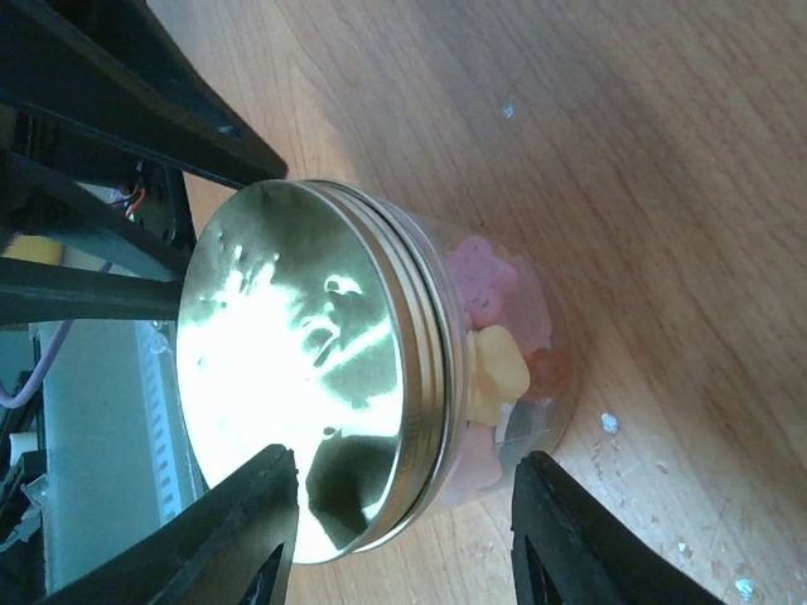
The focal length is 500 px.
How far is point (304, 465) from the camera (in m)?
0.096
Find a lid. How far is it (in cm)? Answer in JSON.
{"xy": [309, 349], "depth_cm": 9.7}
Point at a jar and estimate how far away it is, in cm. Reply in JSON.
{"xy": [371, 337], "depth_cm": 8.6}
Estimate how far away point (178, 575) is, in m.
0.053
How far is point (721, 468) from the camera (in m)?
0.107
